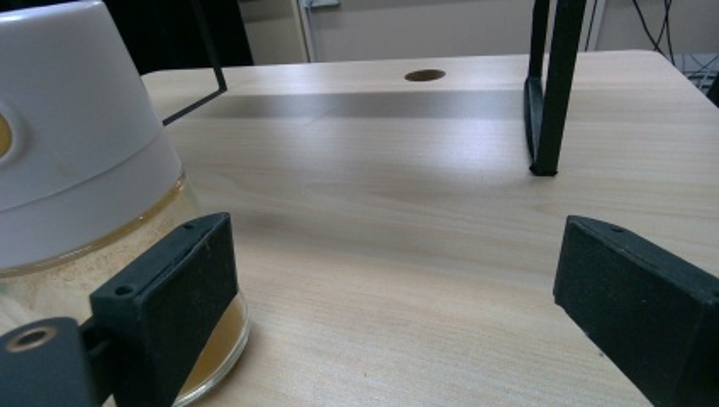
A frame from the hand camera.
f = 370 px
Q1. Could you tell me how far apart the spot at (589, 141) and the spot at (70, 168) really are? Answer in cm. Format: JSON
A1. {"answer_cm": 37.0}

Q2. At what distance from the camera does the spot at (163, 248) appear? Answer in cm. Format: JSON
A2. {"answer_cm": 7.4}

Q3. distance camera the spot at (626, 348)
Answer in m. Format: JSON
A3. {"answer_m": 0.072}

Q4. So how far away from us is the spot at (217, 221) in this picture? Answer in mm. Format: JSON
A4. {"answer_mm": 86}

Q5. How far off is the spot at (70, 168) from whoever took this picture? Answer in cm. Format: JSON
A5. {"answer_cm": 11.1}

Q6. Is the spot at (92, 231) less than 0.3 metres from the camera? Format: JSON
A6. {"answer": true}

